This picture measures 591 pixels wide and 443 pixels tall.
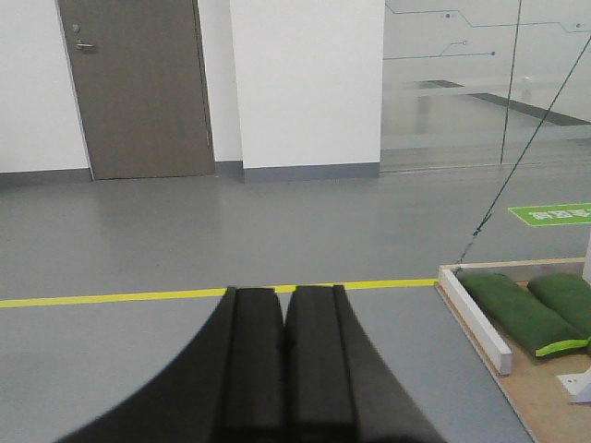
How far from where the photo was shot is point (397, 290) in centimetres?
182.5

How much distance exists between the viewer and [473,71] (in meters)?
3.110

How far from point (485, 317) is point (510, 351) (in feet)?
0.542

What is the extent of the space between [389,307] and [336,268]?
1.176 feet

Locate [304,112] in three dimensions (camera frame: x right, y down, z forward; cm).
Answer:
(14.3, -59.7, 306.8)

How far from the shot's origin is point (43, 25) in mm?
3074

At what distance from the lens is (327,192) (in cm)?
294.6

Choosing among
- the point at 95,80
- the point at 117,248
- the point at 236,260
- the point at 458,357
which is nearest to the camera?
the point at 458,357

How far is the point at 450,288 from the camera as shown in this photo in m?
1.714

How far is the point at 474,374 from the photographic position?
4.516ft

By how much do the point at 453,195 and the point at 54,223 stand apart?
238.5cm

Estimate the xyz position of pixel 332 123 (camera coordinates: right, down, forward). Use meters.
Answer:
(0.338, -0.527, 3.095)

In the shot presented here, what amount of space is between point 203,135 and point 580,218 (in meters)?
2.405

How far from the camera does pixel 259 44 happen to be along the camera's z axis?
9.579 ft

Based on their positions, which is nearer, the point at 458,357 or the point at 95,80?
the point at 458,357

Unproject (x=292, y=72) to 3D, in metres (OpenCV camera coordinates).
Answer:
(0.060, -0.837, 2.979)

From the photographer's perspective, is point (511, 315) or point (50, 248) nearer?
point (511, 315)

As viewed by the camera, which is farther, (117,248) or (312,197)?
(312,197)

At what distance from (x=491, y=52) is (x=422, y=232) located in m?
1.533

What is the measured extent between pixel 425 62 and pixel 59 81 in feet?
8.231

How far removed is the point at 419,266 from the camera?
2.002m

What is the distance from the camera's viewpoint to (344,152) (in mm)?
3167

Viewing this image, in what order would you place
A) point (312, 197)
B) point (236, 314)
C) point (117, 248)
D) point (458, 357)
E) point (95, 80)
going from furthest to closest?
point (95, 80)
point (312, 197)
point (117, 248)
point (458, 357)
point (236, 314)
